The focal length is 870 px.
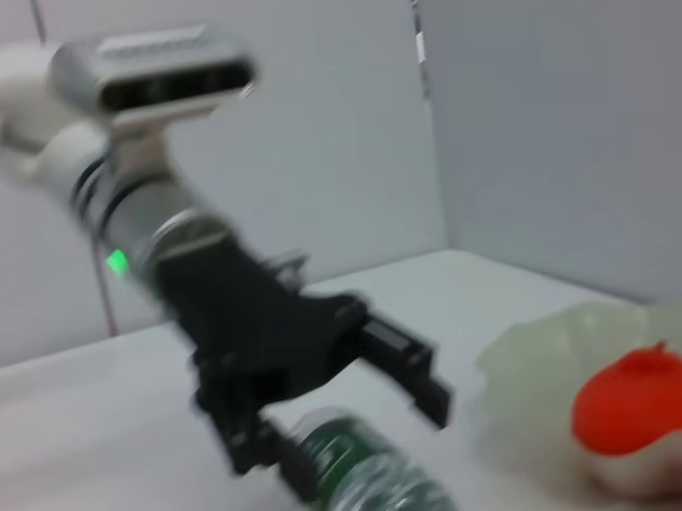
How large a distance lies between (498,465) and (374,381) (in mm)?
177

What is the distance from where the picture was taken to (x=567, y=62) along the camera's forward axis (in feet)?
2.554

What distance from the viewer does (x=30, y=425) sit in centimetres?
71.6

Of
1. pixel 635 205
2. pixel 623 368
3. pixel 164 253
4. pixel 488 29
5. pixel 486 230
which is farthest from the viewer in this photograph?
pixel 486 230

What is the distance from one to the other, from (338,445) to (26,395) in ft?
1.357

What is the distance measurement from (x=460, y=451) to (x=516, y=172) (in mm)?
401

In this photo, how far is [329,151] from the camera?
3.180 feet

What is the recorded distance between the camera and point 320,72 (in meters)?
0.948

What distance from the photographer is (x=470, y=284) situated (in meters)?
0.906

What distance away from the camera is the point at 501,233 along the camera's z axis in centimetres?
94.6

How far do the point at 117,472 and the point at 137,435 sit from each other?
0.056 metres

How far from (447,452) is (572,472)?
0.278 feet

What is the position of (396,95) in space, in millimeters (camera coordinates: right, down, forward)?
(64, -184, 988)

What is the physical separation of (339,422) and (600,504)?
15.1cm

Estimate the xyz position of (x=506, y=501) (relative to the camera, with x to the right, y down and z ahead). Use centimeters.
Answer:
(9.5, 14.1, 50.3)

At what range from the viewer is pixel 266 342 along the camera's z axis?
431mm

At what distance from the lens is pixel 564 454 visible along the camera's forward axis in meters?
0.536

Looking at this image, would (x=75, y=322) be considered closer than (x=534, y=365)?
No

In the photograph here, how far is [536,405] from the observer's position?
0.560m

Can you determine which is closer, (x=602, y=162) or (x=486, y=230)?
(x=602, y=162)

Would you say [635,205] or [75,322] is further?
[75,322]

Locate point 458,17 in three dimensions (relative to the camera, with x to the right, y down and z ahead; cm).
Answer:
(12.4, -25.0, 90.7)

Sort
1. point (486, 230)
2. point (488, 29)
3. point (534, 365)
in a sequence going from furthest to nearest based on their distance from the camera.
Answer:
1. point (486, 230)
2. point (488, 29)
3. point (534, 365)
